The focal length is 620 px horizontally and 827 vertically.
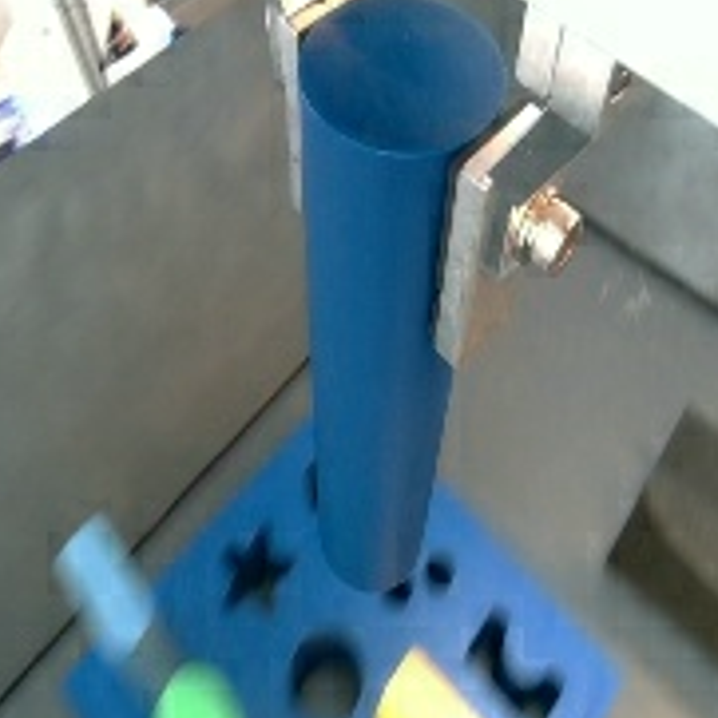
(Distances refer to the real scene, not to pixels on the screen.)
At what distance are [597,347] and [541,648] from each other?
0.239 meters

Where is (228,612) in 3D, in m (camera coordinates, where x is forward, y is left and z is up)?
(0.367, 0.078, -0.114)

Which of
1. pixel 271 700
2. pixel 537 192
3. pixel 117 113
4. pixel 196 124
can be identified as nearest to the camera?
pixel 537 192

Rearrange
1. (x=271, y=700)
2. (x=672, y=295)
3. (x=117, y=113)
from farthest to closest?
(x=672, y=295) > (x=117, y=113) > (x=271, y=700)

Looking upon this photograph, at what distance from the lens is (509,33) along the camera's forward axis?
63.1cm

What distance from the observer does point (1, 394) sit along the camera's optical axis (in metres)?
0.384

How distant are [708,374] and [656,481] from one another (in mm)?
107

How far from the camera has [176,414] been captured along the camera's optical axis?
17.66 inches

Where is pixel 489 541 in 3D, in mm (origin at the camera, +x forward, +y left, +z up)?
(389, -82, -86)

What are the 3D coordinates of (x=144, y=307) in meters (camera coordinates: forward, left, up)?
(0.437, 0.151, 0.027)

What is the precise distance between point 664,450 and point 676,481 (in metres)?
0.019

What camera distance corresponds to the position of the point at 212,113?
467 mm

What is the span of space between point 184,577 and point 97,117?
0.780 ft

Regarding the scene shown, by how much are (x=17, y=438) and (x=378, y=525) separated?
0.296 meters

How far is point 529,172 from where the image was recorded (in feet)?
0.354

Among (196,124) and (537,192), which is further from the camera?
(196,124)

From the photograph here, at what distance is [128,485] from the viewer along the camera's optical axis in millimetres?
429

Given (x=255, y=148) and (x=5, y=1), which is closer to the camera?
(x=255, y=148)

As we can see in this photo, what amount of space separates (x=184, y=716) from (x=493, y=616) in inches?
7.82

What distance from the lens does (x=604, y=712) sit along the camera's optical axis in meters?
0.340

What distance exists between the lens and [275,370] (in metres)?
0.495

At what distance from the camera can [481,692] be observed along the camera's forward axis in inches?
13.61

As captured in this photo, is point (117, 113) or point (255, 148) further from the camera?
point (255, 148)
